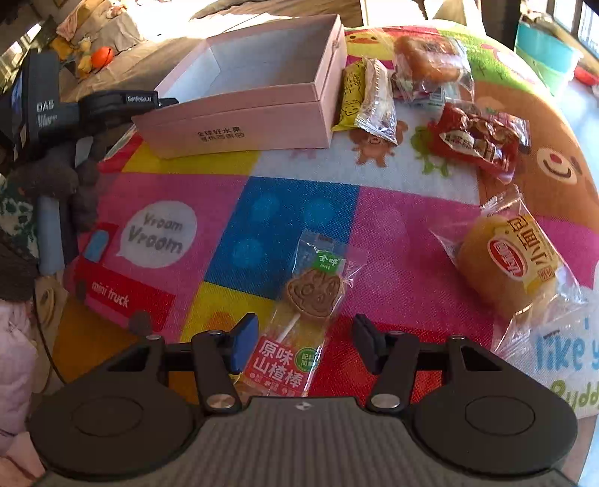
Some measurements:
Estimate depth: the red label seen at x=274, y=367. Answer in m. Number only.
0.160
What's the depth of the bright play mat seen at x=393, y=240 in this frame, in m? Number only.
0.185
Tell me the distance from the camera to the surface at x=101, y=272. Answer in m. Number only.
0.223
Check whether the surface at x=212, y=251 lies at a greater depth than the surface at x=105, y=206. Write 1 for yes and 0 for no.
0
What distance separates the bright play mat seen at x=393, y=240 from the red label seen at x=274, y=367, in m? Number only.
0.114
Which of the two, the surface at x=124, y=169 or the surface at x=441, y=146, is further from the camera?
surface at x=124, y=169
